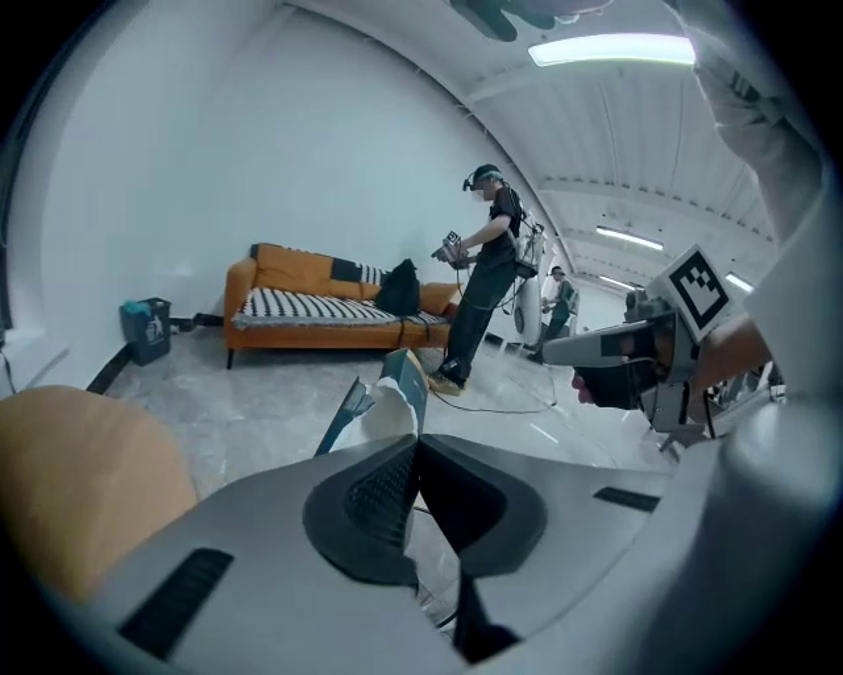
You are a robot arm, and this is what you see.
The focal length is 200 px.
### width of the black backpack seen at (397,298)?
Approx. 0.269 m.

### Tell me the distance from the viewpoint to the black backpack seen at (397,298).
Approx. 1.335 m.

